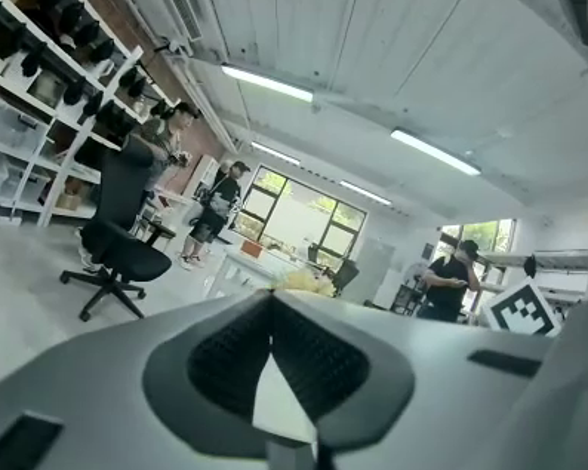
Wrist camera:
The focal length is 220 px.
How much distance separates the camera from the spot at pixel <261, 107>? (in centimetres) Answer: About 348.6 centimetres from the camera.
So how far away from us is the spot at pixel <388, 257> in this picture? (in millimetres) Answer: Depth: 5389 millimetres.
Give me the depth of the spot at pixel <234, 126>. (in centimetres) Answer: About 433.2 centimetres.
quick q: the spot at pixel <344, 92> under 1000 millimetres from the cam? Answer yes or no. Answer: No
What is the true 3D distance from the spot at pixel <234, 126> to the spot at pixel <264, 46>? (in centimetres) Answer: roughly 255.8 centimetres
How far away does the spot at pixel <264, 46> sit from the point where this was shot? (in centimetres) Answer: Depth: 197.7 centimetres.
